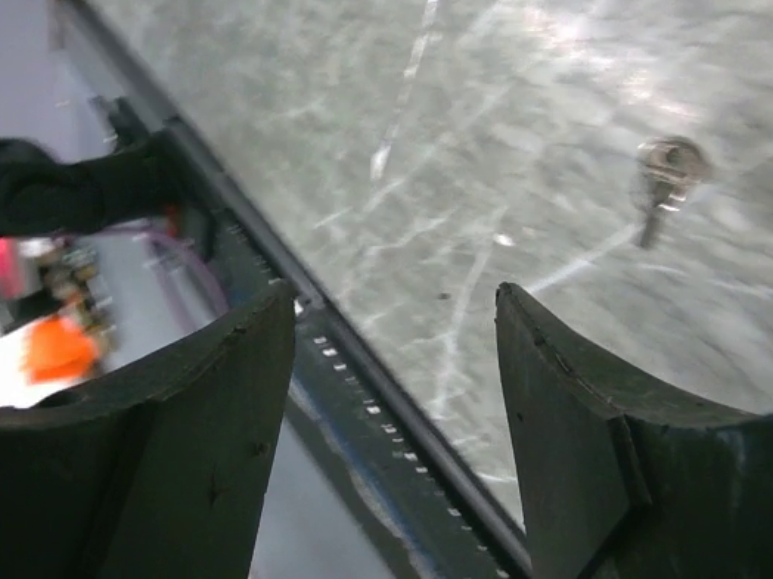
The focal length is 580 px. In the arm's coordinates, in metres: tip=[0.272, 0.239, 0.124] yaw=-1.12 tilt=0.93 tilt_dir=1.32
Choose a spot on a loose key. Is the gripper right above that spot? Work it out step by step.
Loose key: at (663, 179)
Where the gripper would land: (610, 206)
Gap right in the image ≈ 0.019 m
Gap up in the image ≈ 0.014 m
Image right, in the arm's axes = (cos(yaw), sin(yaw)) = (cos(-1.12), sin(-1.12)) = (0.436, -0.900)
Image up, in the arm's axes = (-sin(yaw), cos(yaw)) = (0.900, 0.436)
Move = gap right × image right + gap up × image up = 0.019 × (0.436, -0.900) + 0.014 × (0.900, 0.436) = (0.021, -0.011) m
Goal = tip + move = (0.272, 0.239) + (0.021, -0.011) = (0.293, 0.228) m
Length of the move = √(0.021² + (-0.011)²) = 0.024 m
Lined up (within 0.02 m)? 0.024 ≥ 0.02, so no
